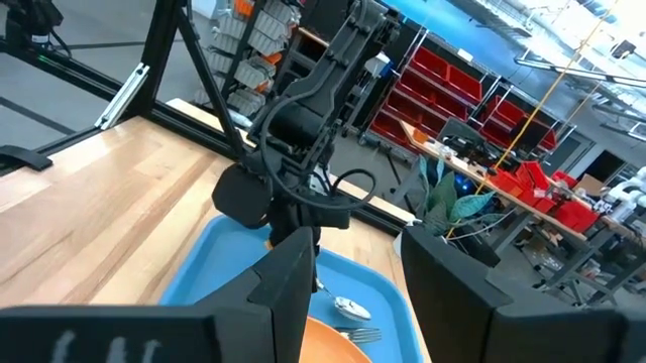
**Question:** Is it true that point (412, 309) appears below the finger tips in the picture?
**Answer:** Yes

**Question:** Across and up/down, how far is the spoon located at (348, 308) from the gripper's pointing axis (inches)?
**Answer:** Right 0.9 in / down 10.6 in

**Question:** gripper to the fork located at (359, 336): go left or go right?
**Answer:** Right

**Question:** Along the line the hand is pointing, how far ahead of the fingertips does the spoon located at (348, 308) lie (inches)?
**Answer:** 10.7 in

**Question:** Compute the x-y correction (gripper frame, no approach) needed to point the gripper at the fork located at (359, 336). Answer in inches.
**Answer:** Right 1.4 in / down 11.6 in

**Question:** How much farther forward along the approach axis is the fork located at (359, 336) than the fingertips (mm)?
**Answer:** 247 mm

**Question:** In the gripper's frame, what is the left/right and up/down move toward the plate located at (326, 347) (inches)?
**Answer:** Left 0.4 in / down 10.5 in

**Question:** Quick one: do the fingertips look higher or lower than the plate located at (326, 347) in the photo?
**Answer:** Higher

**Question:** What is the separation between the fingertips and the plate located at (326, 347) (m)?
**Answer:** 0.335 m

